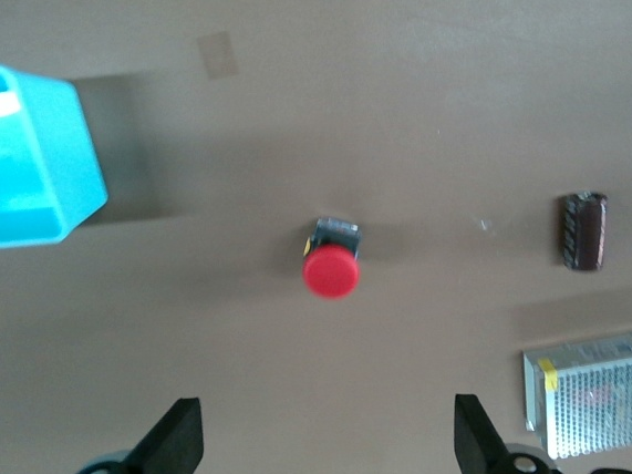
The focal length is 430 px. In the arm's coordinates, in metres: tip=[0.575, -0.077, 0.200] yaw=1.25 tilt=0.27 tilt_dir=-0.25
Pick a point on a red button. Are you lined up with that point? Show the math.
Red button: pixel (331, 264)
Going straight down, the gripper lands at: (337, 267)
Error right in the image ≈ -0.004 m
Error up in the image ≈ 0.003 m
Image right, in the arm's axes = (cos(yaw), sin(yaw)) = (cos(1.25), sin(1.25)) = (0.315, 0.949)
Image up, in the arm's axes = (-sin(yaw), cos(yaw)) = (-0.949, 0.315)
Move = error right × image right + error up × image up = -0.004 × (0.315, 0.949) + 0.003 × (-0.949, 0.315) = (-0.004, -0.003) m
New position = tip + move = (0.575, -0.077) + (-0.004, -0.003) = (0.571, -0.080) m
Distance to move = √((-0.004)² + (-0.003)²) = 0.005 m
Lined up (within 0.02 m)? 0.005 < 0.02, so yes
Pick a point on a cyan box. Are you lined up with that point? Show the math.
Cyan box: pixel (51, 157)
Going straight down, the gripper lands at: (337, 267)
Error right in the image ≈ -0.183 m
Error up in the image ≈ 0.075 m
Image right, in the arm's axes = (cos(yaw), sin(yaw)) = (cos(1.25), sin(1.25)) = (0.315, 0.949)
Image up, in the arm's axes = (-sin(yaw), cos(yaw)) = (-0.949, 0.315)
Move = error right × image right + error up × image up = -0.183 × (0.315, 0.949) + 0.075 × (-0.949, 0.315) = (-0.129, -0.150) m
New position = tip + move = (0.575, -0.077) + (-0.129, -0.150) = (0.446, -0.227) m
Distance to move = √((-0.129)² + (-0.150)²) = 0.198 m
Lined up (within 0.02 m)? 0.198 ≥ 0.02, so no
